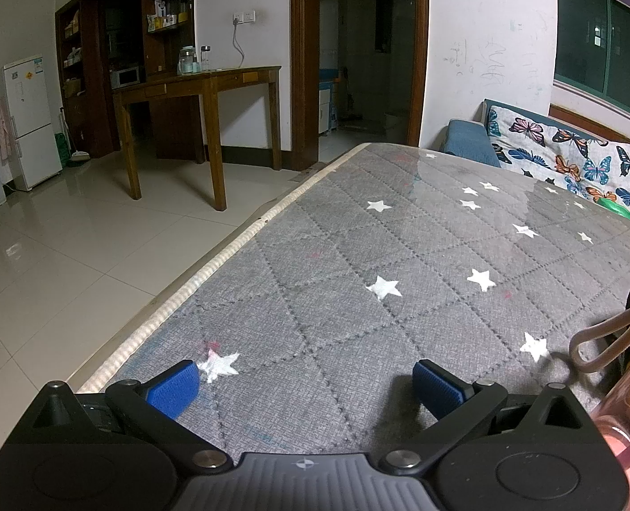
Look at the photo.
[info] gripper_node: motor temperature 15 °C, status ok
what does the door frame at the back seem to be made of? dark brown wood
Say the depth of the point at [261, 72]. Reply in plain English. Relative to the camera, the point at [261, 72] sits at a depth of 6 ft.
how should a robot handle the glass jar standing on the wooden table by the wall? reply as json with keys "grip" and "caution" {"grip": "hold it gently around the sides and keep it upright", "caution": "it looks like glass, so don't squeeze hard or knock it over"}
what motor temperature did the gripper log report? 15 °C
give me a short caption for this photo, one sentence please a robot gripper hovers over a grey quilted cover with white stars in a tiled living space.
